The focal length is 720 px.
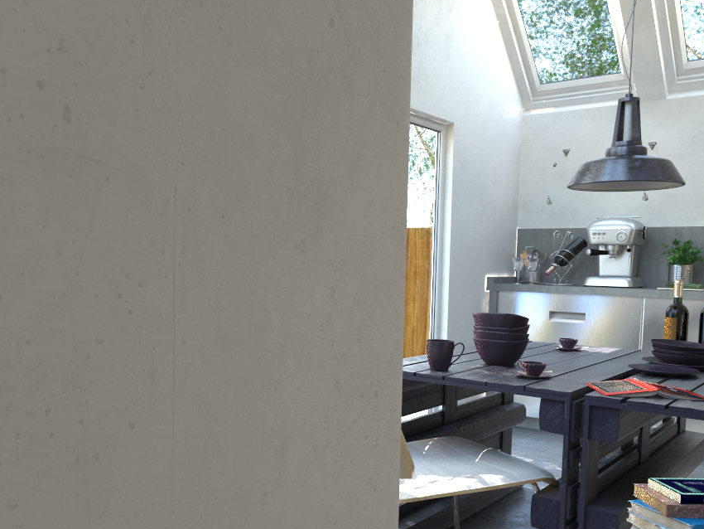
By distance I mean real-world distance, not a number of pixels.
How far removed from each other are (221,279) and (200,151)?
112 millimetres

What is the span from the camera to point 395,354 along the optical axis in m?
0.89

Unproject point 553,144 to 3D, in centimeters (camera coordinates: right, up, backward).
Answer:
(152, 90, -594)

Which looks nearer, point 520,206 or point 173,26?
point 173,26

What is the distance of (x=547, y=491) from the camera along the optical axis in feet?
8.22

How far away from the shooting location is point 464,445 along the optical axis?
2812 millimetres

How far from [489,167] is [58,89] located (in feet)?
17.3

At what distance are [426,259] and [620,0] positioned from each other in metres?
2.07

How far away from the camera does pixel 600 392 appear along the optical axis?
2.41 m

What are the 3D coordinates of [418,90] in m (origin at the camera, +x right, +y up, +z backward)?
(0.41, 1.06, -4.67)

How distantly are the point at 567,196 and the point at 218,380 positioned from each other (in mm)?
5552

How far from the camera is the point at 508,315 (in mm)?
2895

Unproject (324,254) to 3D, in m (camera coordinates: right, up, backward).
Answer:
(-0.03, 0.01, -0.76)

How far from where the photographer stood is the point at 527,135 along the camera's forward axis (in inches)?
238

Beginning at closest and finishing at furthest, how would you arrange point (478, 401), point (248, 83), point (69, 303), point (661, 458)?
point (69, 303)
point (248, 83)
point (661, 458)
point (478, 401)

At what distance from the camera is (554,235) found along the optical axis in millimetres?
5581

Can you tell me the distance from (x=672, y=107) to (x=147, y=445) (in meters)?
5.61

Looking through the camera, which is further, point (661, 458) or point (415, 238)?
point (415, 238)

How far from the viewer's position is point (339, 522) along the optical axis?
80cm

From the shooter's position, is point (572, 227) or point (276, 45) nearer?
point (276, 45)

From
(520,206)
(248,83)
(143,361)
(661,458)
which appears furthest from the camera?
(520,206)

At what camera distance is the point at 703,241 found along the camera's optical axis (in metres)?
5.37

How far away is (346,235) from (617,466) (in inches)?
87.9
